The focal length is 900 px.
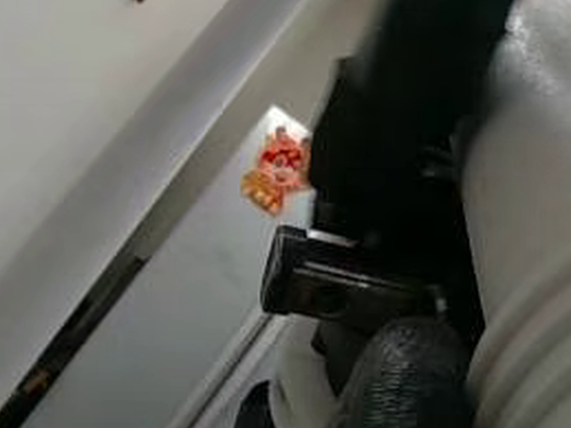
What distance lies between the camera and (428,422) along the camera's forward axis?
69 millimetres

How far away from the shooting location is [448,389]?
72 millimetres

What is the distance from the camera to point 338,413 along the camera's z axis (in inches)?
2.95

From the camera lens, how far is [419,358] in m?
0.077

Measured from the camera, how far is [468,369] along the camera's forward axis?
0.247 ft

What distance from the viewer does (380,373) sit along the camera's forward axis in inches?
2.98

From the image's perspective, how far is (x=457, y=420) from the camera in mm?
70

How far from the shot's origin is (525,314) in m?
0.071

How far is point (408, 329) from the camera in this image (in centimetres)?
8.6
